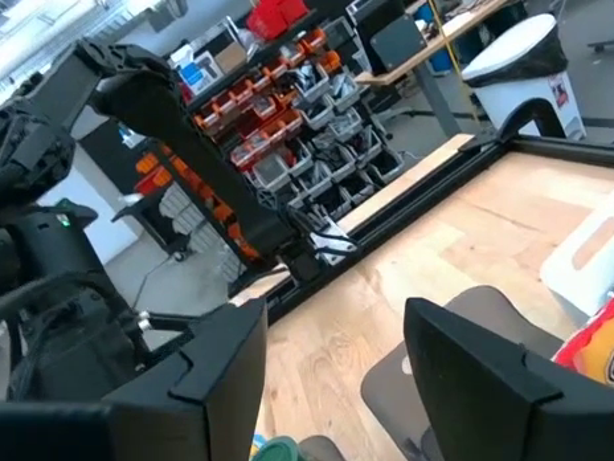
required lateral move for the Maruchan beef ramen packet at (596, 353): Right
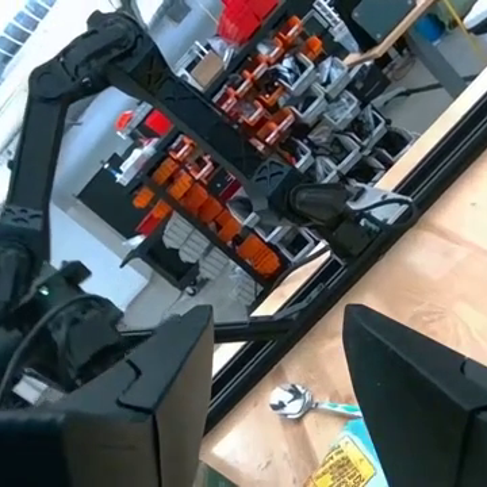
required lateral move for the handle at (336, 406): Right
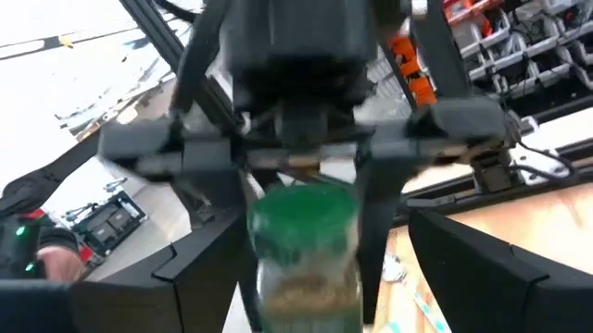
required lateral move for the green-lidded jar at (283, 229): Left
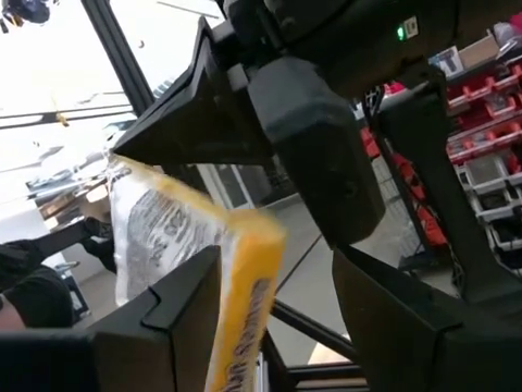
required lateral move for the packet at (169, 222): Left
